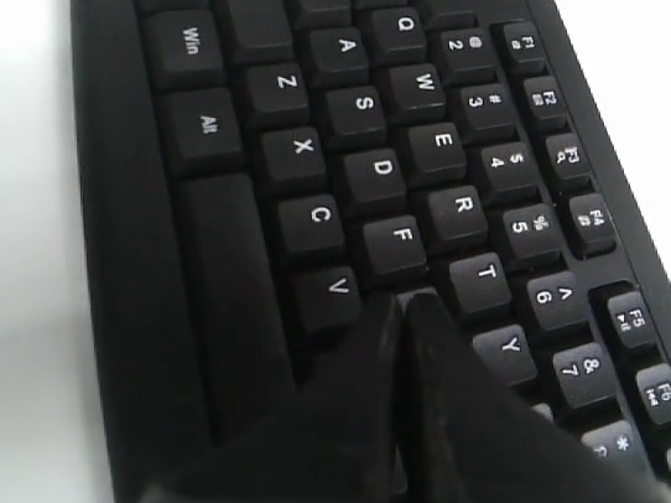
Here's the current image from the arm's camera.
Figure out whether the keyboard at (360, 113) lies left or right of the hand. left
What's the vertical misalignment between the gripper heading and the keyboard, seen in the wrist cam? up 38 millimetres
Forward gap along the approach axis between gripper tips and the keyboard? roughly 60 millimetres
